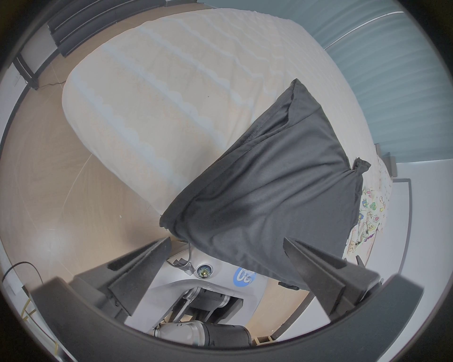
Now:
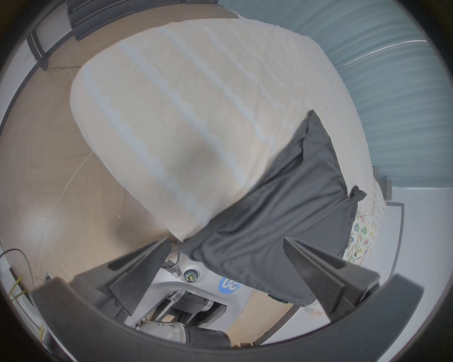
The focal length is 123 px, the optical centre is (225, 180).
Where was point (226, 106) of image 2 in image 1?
[199, 79]
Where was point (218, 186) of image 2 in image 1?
[195, 150]
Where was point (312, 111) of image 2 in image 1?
[296, 79]
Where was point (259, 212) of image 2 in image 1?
[245, 177]
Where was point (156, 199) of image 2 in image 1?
[135, 169]
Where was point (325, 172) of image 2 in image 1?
[320, 140]
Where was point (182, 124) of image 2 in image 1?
[156, 98]
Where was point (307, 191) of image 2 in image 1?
[301, 157]
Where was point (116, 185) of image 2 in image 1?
[115, 185]
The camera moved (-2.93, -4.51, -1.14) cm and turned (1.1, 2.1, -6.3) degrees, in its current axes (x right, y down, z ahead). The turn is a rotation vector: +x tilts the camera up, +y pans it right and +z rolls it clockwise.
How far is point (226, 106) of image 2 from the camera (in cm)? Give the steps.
In image 1: (199, 79)
Lens distortion: too large to triangulate
Depth ≈ 16.3 cm
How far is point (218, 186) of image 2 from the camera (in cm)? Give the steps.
In image 1: (195, 150)
Lens distortion: small
With the camera's turn undone = (195, 150) rotated by (-1.1, -2.1, 6.3) degrees = (194, 149)
Disparity in y = 149 - 186 = -37 px
Pixels from centre = 149 - 180 = -31 px
Depth = (focal length · move down - pixels from centre · move ahead) / disparity = (123 · (-4.51) - (-31) · (-1.14)) / (-37) = (-554.73 - 35.34) / (-37) = -590.07 / (-37) = 15.9 cm
